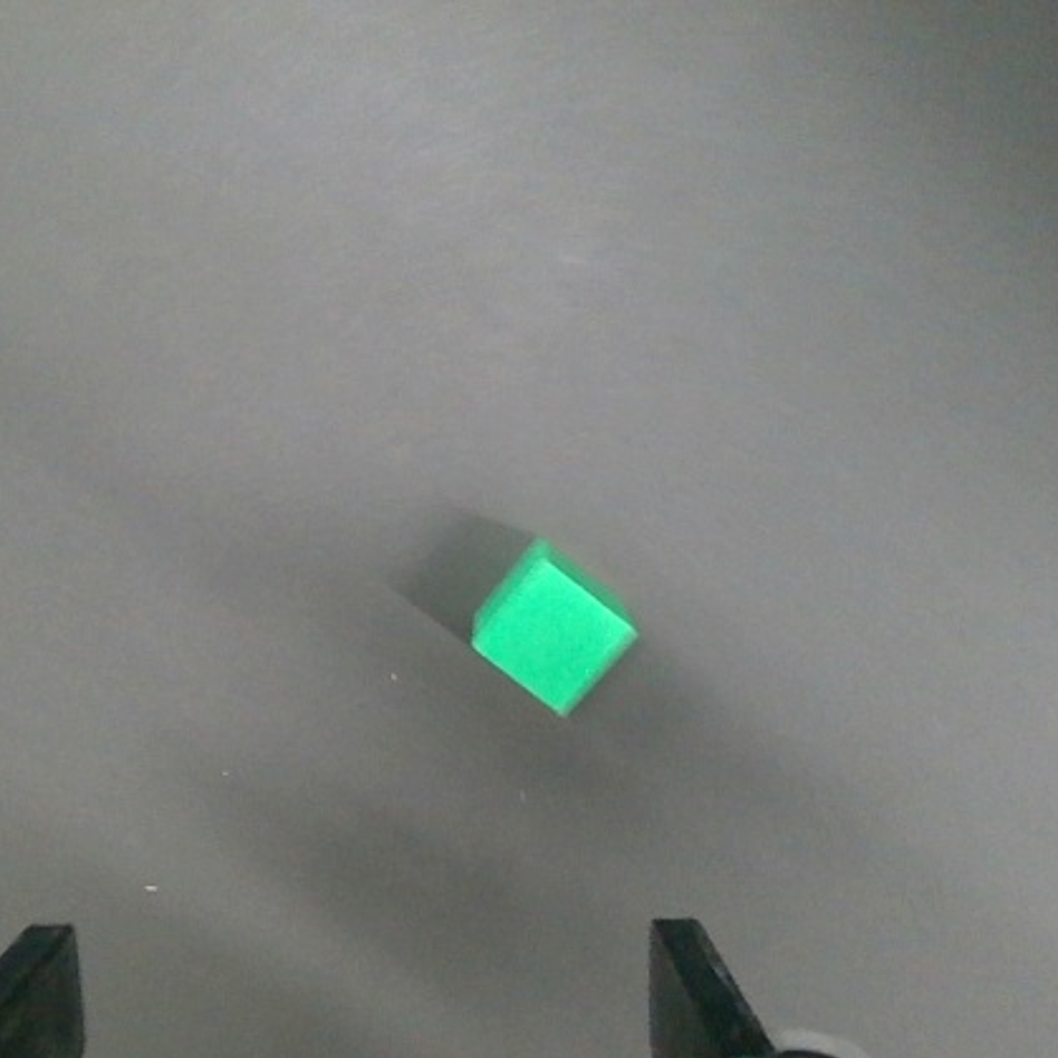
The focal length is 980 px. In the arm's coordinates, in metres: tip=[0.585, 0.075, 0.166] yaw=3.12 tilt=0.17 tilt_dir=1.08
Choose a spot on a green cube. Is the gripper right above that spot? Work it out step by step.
Green cube: at (549, 630)
Spot straight below the gripper: (437, 680)
Offset right in the image ≈ 0.035 m
Offset up in the image ≈ 0.026 m
Image right, in the arm's axes = (cos(yaw), sin(yaw)) = (cos(3.12), sin(3.12)) = (-1.000, 0.022)
Image up, in the arm's axes = (-sin(yaw), cos(yaw)) = (-0.022, -1.000)
Move = offset right × image right + offset up × image up = 0.035 × (-1.000, 0.022) + 0.026 × (-0.022, -1.000) = (-0.036, -0.025) m
Target = tip + move = (0.585, 0.075) + (-0.036, -0.025) = (0.549, 0.050) m
Distance to move = √((-0.036)² + (-0.025)²) = 0.044 m
Lined up (within 0.02 m)? 0.044 ≥ 0.02, so no
